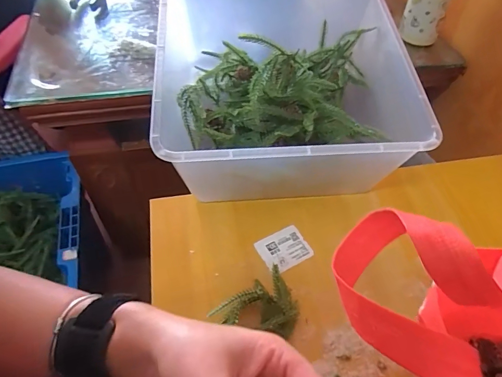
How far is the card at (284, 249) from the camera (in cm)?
43.0
